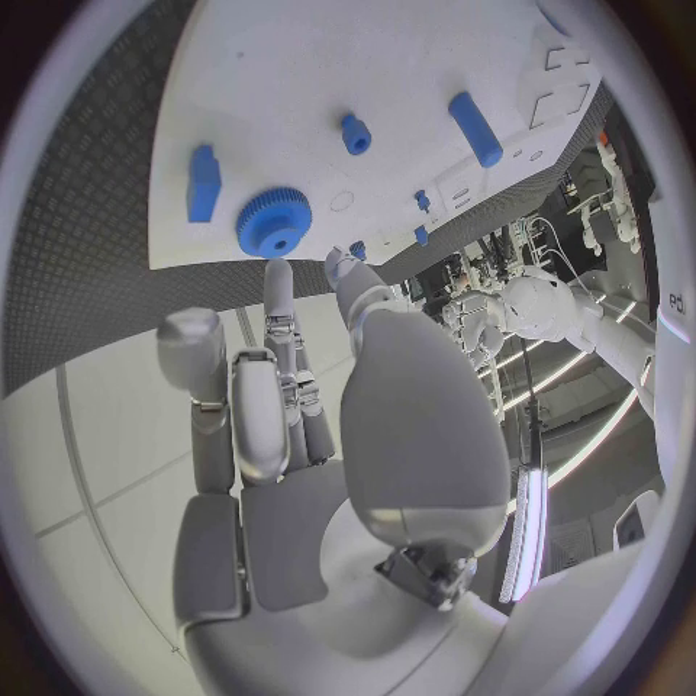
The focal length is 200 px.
Straight-line distance, the surface at (x=429, y=186) to the surface at (x=489, y=190): 0.139 metres.
The surface at (x=400, y=152) lies at roughly 0.124 metres from the camera.
The surface at (x=456, y=150) and the surface at (x=421, y=215) differ in depth, and the closer of them is the surface at (x=456, y=150).
The vector from the surface at (x=421, y=215) to the surface at (x=171, y=405) has a length of 1.265 metres.
